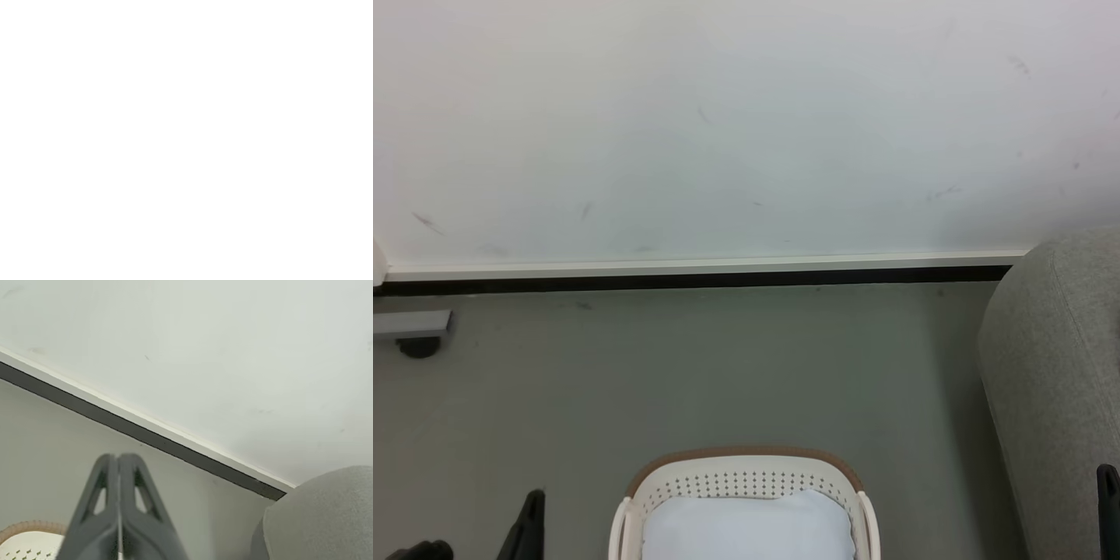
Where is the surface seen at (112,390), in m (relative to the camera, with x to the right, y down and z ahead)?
(-0.157, -0.065, 0.790)

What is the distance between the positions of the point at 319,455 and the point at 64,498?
628mm

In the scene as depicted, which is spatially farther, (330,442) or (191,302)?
(330,442)

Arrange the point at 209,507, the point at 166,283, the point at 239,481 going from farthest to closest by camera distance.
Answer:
the point at 239,481, the point at 209,507, the point at 166,283

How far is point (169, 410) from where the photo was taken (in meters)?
0.840

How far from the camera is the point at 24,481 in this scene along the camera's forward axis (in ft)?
1.996

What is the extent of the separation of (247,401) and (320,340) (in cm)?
17.9

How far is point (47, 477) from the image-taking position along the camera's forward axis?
0.645 meters

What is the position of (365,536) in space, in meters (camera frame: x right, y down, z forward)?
(0.258, 0.171, 0.594)

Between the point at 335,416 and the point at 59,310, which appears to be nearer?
the point at 59,310

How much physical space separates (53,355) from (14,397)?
0.398 feet

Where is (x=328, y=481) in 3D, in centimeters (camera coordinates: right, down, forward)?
(24.1, 10.8, 70.1)

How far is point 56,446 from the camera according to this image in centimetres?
71.0

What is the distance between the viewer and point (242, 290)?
27.24 inches

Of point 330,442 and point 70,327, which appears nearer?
point 70,327

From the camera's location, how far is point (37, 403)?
2.495ft

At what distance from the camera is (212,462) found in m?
0.944

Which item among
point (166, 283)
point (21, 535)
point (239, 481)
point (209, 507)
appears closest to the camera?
point (21, 535)

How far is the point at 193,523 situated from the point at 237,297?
456mm

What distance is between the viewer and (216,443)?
917mm

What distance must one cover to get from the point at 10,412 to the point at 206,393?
0.409 meters

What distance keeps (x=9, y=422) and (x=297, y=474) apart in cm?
71.3

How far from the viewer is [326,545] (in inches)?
24.69
